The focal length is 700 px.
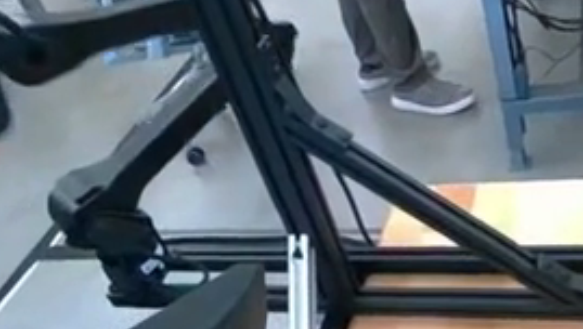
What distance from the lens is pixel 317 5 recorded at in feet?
11.247

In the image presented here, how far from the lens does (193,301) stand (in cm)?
9.1

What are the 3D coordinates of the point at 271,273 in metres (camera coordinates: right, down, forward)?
(-0.018, 0.116, 0.754)

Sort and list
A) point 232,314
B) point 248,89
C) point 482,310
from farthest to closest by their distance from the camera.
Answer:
point 482,310 → point 248,89 → point 232,314

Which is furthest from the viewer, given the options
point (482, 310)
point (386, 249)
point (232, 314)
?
point (386, 249)

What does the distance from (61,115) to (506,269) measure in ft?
10.314

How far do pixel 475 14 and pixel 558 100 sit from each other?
1.040 meters

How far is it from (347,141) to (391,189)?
0.053m

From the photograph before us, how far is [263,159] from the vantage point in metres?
0.589

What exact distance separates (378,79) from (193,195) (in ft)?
2.585

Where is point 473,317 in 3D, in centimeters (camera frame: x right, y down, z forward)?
(16.8, 14.0, 62.8)

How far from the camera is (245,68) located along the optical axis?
0.540 meters

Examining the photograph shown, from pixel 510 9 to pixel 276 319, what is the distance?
130.2 cm

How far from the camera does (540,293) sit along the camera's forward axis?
57.9cm

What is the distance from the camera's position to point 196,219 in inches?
94.25

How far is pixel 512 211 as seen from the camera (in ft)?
2.342

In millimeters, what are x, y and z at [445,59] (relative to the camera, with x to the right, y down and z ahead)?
(586, -397, 2619)

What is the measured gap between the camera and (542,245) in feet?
2.122

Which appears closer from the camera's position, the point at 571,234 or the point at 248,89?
the point at 248,89

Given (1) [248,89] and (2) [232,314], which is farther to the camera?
(1) [248,89]

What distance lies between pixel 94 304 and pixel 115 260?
153.8cm

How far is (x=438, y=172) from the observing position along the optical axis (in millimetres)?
2104
